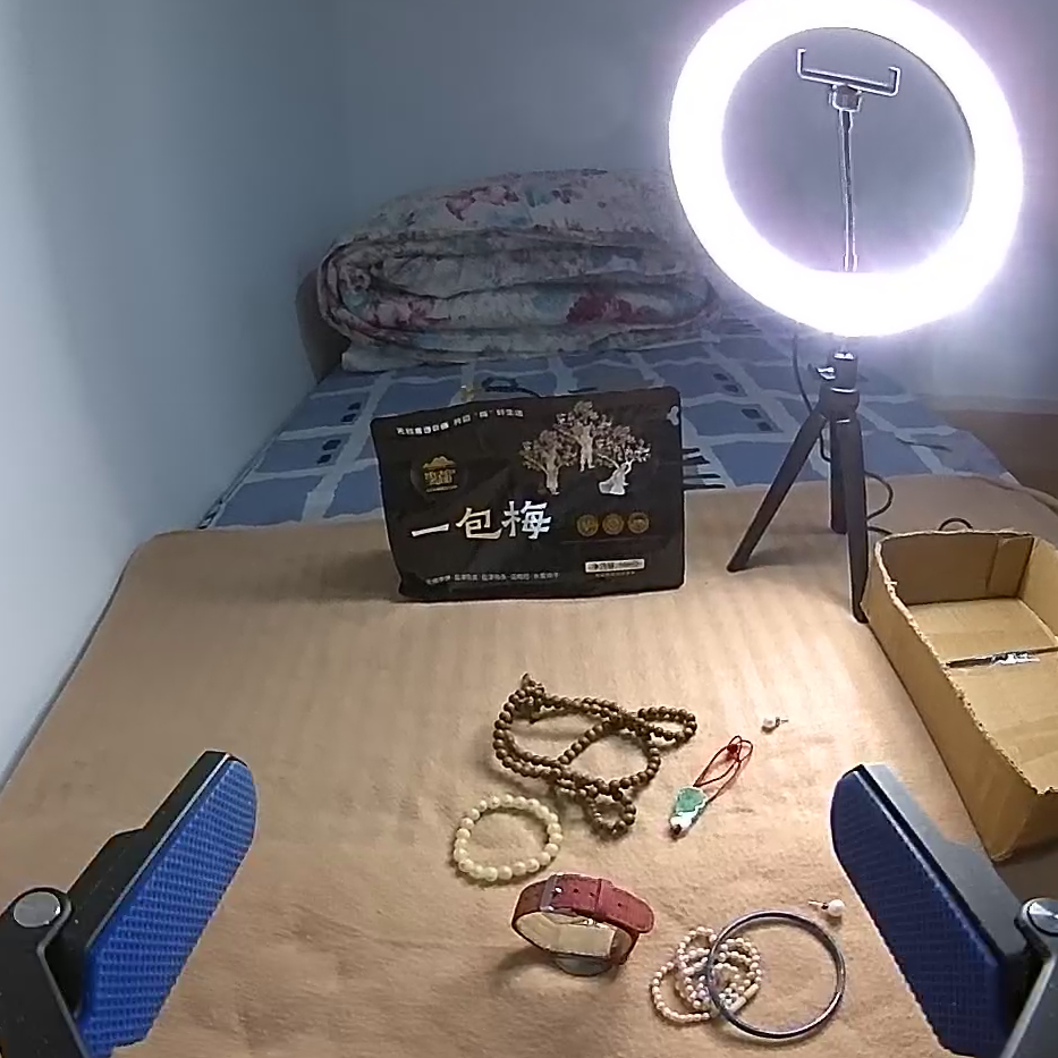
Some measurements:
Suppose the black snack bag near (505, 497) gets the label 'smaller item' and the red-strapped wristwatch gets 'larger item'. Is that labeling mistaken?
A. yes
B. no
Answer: A. yes
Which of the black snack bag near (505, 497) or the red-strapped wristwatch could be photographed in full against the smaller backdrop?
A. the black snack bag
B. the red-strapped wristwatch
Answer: B. the red-strapped wristwatch
